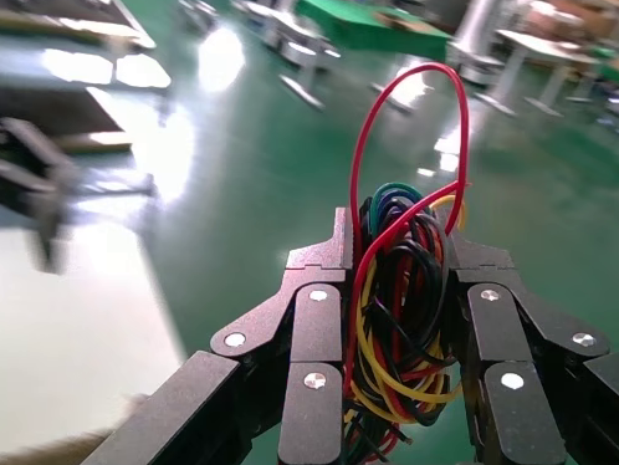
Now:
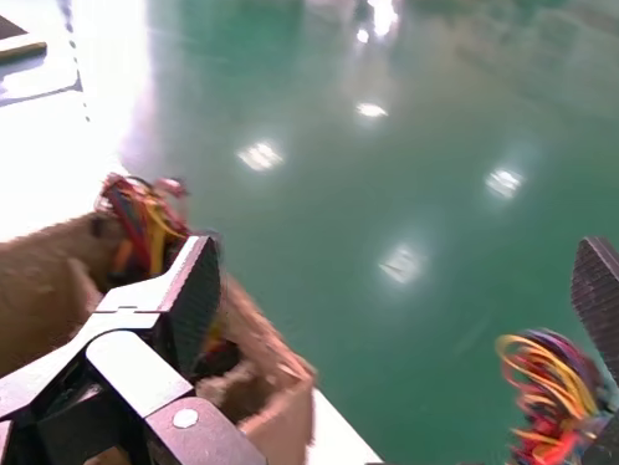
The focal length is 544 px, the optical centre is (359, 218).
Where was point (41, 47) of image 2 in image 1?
[125, 148]
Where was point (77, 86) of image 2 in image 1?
[148, 191]
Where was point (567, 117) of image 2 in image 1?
[617, 310]
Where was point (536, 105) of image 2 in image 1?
[586, 289]
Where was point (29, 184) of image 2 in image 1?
[75, 308]
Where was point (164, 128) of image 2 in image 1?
[218, 237]
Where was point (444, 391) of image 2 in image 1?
out of view
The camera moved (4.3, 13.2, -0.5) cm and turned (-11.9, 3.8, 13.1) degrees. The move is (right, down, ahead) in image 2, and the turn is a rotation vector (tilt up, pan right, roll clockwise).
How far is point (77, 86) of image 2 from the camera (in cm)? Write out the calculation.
In image 1: (148, 191)
Lens distortion: small
Without the rotation = (148, 191) rotated by (11.9, -3.8, -13.1) degrees = (86, 130)
Disparity in y = 130 - 86 = 44 px
Pixels from centre = 130 - 218 = -88 px
Depth = (focal length * move down - pixels from centre * move ahead) / disparity = (544 * 13.2 - (-88) * (-0.5)) / 44 = (7180.8 - 44) / 44 = 7136.8 / 44 = 162.2 cm
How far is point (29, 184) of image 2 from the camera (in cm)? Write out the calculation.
In image 1: (75, 308)
Lens distortion: small
Without the rotation = (75, 308) rotated by (11.9, -3.8, -13.1) degrees = (51, 263)
Disparity in y = 263 - 184 = 79 px
Pixels from centre = 263 - 218 = 45 px
Depth = (focal length * move down - pixels from centre * move ahead) / disparity = (544 * 13.2 - 45 * (-0.5)) / 79 = (7180.8 - (-22.5)) / 79 = 7203.3 / 79 = 91.2 cm
